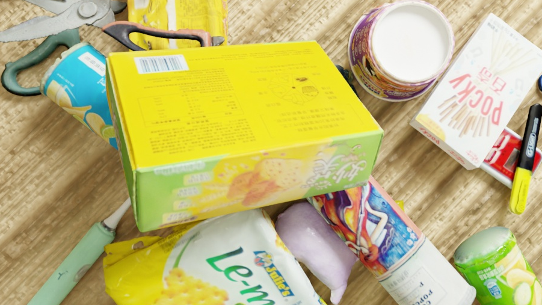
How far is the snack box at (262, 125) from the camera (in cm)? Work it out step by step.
Endpoints: (115, 132), (382, 132)
Actual size ~ 24.2 cm
Size in pixels = 382 - 115 = 267 px
Focal length ~ 550 px
Distance from the camera = focal length * actual size / size in pixels = 550 * 24.2 / 267 = 49.9 cm
